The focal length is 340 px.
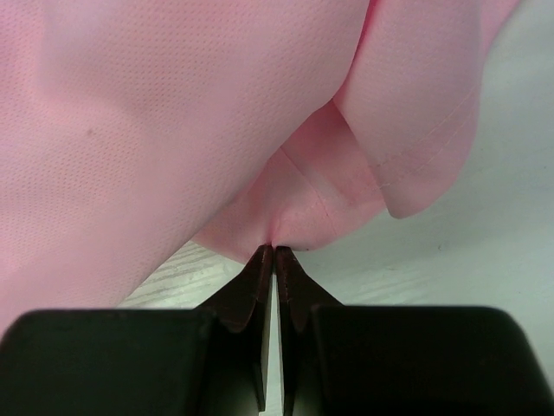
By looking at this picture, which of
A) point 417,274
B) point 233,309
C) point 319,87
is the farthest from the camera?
point 417,274

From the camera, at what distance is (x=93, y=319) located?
0.109ft

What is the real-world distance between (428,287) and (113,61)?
0.153 meters

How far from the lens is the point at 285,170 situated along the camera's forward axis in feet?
0.459

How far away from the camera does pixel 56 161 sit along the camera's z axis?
119 millimetres

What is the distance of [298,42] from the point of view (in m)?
0.089

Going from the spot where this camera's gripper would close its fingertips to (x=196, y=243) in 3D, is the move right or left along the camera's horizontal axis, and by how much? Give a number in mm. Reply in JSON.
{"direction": "left", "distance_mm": 33}

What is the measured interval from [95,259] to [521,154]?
17.3cm

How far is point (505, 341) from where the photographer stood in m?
0.031

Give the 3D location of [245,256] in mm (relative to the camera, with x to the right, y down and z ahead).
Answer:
(-12, 21, 145)

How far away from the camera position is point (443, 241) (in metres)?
0.149

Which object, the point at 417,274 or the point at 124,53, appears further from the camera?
the point at 417,274

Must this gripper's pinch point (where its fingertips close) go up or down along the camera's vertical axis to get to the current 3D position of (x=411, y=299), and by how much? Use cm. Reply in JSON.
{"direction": "down", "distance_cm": 2.2}

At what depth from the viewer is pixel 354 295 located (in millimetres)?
157

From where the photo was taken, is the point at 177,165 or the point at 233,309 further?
the point at 177,165

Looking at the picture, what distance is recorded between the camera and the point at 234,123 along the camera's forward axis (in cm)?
10.0

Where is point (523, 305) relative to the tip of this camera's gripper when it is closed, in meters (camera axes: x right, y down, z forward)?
(0.117, 0.025, 0.009)

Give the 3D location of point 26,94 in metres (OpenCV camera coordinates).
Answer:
(-0.087, -0.040, 0.118)

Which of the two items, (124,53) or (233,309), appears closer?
(233,309)

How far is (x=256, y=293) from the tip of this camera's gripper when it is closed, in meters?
0.058

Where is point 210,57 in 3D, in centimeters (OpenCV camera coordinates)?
(-1.8, -4.2, 9.7)

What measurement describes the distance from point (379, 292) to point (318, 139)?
0.076 meters

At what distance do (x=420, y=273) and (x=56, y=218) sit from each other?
0.152m

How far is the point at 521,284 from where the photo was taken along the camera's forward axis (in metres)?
0.155

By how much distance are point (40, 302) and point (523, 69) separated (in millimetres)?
208

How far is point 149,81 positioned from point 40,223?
7.0 cm

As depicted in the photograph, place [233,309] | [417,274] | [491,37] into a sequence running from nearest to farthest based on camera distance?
[233,309] → [491,37] → [417,274]
